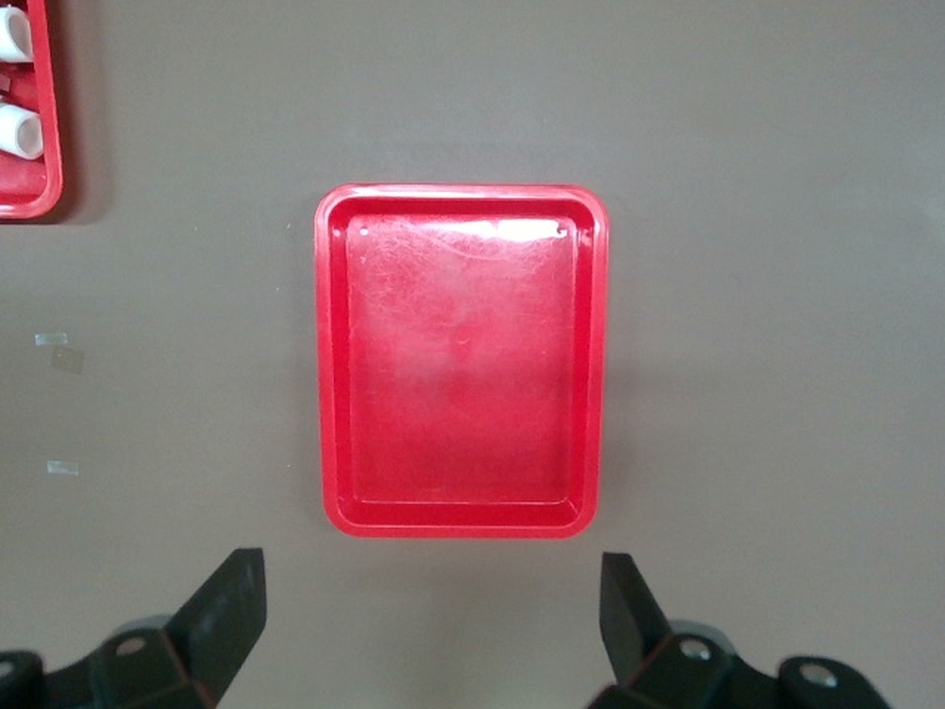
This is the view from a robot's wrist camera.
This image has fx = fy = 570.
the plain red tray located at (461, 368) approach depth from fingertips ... 396mm
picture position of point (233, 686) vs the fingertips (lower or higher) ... lower
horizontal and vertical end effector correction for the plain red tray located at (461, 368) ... 0mm right and 3mm up
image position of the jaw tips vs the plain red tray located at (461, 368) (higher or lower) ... lower
